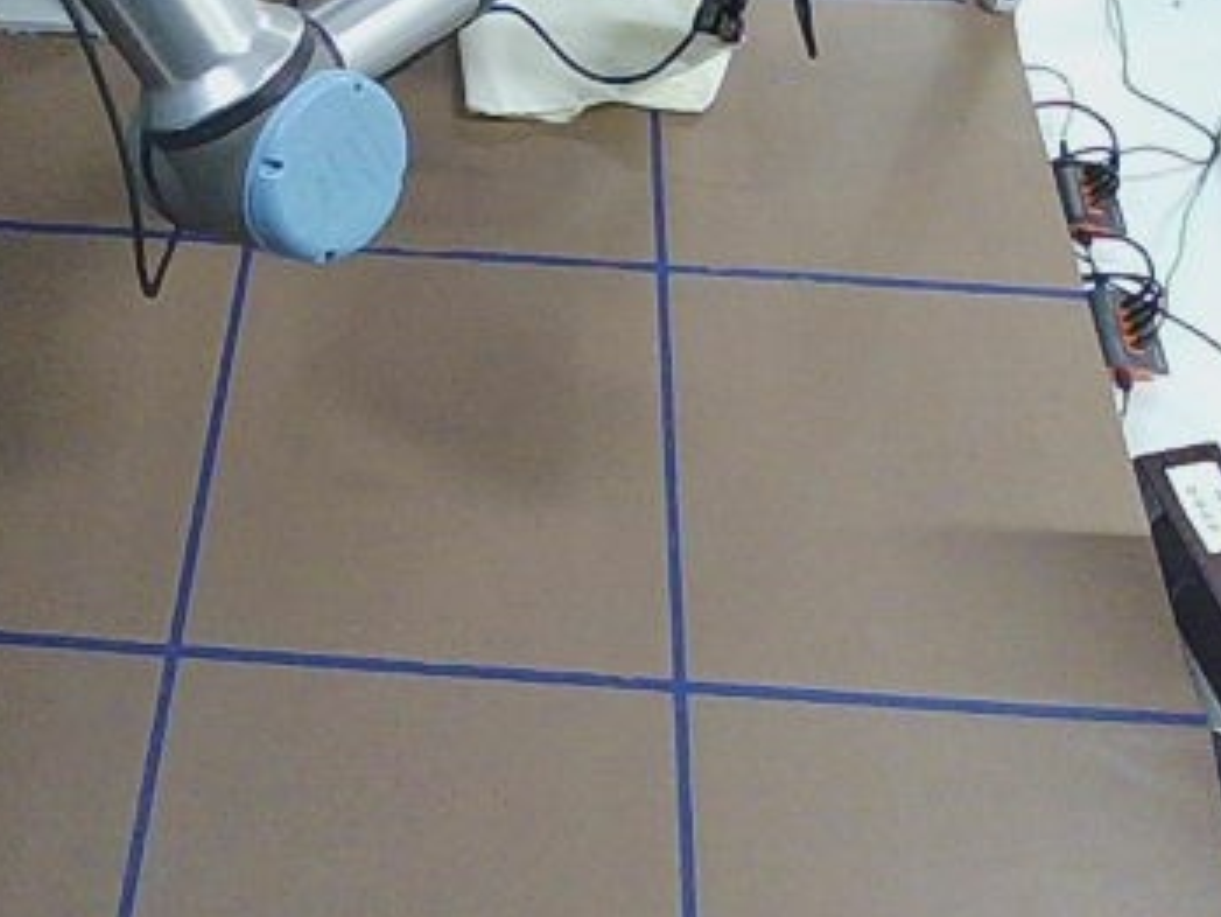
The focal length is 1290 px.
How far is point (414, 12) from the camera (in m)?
0.980
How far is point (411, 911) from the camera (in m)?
0.911
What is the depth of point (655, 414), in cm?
114.1
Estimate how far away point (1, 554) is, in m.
1.064
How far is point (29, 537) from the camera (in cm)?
107.2
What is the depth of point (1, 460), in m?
1.115
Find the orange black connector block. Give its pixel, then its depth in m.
(1089, 190), 1.375 m
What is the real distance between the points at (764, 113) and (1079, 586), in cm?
54.7
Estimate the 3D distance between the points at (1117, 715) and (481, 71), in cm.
80.8
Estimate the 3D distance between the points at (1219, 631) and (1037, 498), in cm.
18.5
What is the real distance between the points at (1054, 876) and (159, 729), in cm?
66.1
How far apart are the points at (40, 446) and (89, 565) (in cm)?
12.1
